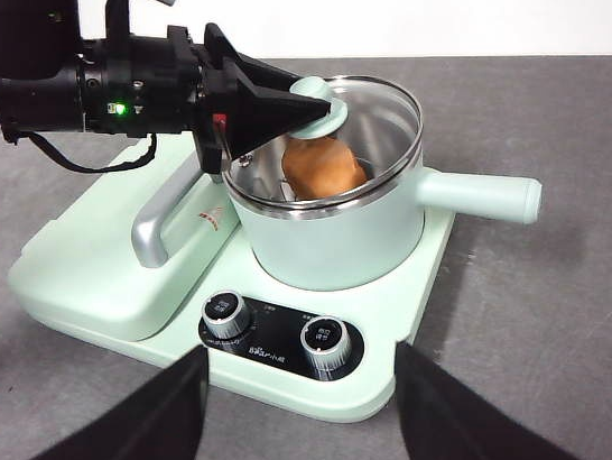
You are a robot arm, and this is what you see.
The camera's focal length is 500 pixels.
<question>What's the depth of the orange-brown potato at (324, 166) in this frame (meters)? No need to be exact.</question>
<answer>0.38 m</answer>
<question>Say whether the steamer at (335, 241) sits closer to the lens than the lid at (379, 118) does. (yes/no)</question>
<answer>yes</answer>
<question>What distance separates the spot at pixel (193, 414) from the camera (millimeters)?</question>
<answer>107 mm</answer>
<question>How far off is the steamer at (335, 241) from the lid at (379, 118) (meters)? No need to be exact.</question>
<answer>0.12 m</answer>
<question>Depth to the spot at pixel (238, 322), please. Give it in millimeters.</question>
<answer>375 mm</answer>
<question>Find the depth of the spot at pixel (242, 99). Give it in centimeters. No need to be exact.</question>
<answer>32 cm</answer>
